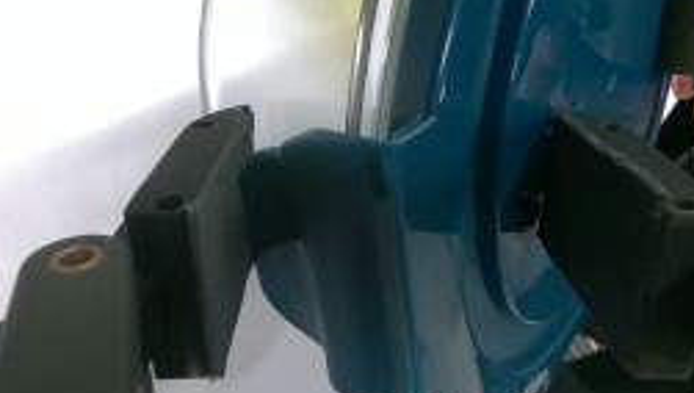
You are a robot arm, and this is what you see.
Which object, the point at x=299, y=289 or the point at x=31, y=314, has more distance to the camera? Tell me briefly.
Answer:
Farther: the point at x=299, y=289
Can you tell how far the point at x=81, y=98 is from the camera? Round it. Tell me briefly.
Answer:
About 0.17 metres from the camera.
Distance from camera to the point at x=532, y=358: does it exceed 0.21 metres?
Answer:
No
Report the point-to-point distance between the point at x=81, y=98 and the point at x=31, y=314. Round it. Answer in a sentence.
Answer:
That's roughly 0.12 metres.
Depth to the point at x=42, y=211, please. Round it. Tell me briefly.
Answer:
0.16 metres, roughly.
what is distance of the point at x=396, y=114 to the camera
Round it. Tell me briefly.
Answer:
Roughly 0.09 metres from the viewpoint.
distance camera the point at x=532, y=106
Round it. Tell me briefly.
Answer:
0.10 metres from the camera.
